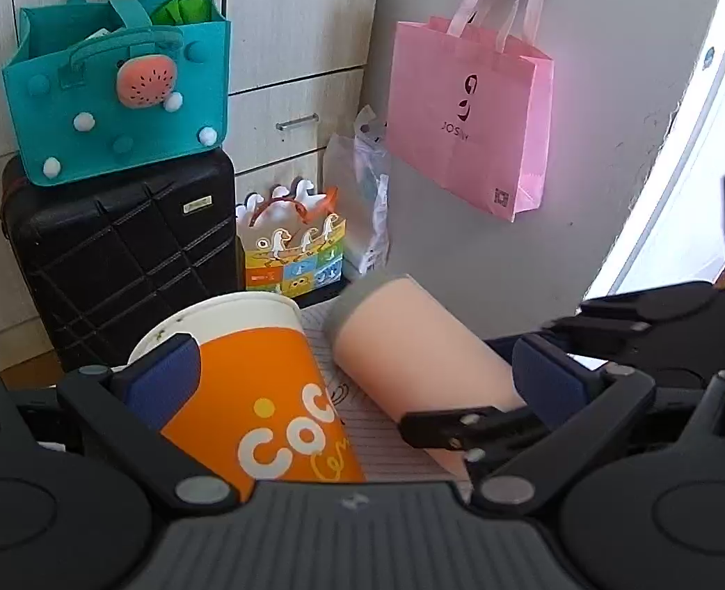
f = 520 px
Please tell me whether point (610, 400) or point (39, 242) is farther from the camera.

Point (39, 242) is deeper.

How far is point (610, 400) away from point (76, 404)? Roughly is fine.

Just about 95 mm.

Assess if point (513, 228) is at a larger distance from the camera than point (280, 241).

no

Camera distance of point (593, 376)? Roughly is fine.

Close to 107 mm.

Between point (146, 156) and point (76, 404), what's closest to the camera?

point (76, 404)

